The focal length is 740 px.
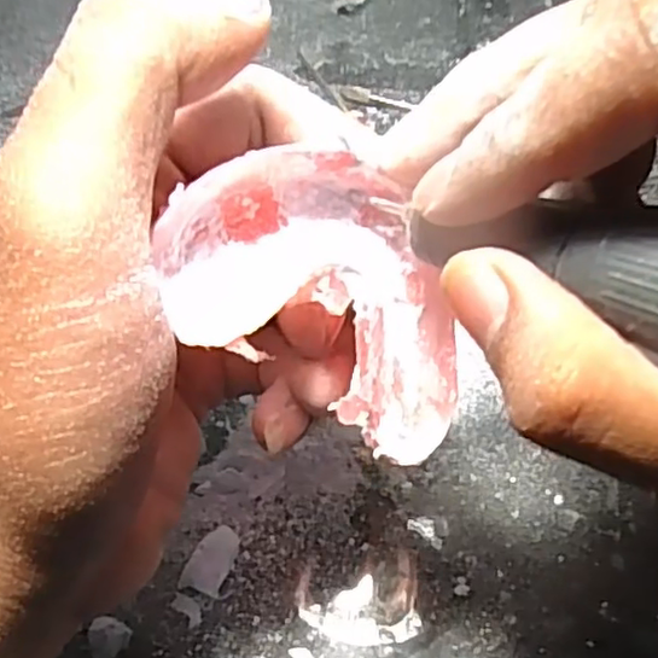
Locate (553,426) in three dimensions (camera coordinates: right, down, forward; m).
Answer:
(0.034, 0.016, 0.111)

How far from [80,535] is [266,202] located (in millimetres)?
74

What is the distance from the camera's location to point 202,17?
0.441 feet

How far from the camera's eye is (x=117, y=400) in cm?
11.8

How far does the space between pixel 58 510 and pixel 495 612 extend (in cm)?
14.0

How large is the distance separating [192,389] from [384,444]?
0.198ft

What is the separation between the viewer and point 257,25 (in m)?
0.145

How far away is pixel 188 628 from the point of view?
0.688 feet

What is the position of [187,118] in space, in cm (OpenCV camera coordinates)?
(-2.9, -4.1, 16.3)

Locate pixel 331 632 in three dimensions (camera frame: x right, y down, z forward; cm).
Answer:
(0.1, 9.0, 20.6)

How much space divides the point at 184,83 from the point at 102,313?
0.042m

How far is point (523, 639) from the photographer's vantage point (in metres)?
0.203

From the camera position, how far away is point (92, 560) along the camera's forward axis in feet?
0.449

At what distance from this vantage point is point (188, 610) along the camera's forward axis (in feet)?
0.697

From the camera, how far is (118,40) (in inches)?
4.87

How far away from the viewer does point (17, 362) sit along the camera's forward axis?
114mm
